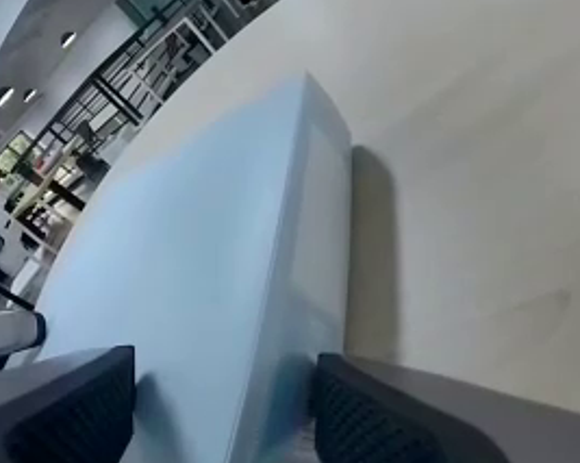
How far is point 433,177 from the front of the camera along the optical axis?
0.582ft

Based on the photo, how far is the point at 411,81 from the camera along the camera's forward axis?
233 mm

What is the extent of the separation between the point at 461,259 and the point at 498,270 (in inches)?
0.66

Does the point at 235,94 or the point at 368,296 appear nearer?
the point at 368,296

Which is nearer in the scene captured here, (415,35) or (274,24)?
(415,35)

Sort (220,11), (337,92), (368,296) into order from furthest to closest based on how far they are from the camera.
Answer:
(220,11) → (337,92) → (368,296)

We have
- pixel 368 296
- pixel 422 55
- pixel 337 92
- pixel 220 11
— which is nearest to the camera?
pixel 368 296

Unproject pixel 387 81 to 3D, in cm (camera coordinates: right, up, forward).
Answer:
(8.2, 11.8, 25.0)

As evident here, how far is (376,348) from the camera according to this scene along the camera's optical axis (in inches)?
5.66

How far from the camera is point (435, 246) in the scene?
0.155 m

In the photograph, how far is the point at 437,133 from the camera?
19.2 centimetres

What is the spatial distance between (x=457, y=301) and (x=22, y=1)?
4.396 meters

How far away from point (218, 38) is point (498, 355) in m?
5.107

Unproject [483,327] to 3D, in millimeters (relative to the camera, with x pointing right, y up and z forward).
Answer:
(76, -38, 124)

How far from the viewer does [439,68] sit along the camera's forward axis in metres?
0.223

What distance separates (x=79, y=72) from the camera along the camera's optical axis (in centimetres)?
421.3

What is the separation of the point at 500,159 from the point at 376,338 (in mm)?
108

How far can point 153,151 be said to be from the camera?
0.511m

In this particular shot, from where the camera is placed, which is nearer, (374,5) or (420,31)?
(420,31)

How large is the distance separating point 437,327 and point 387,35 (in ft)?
0.917

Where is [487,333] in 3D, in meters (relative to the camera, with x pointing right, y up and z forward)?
(0.077, -0.040, 0.122)

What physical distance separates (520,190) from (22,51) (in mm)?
6230

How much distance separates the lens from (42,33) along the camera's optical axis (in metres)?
3.719
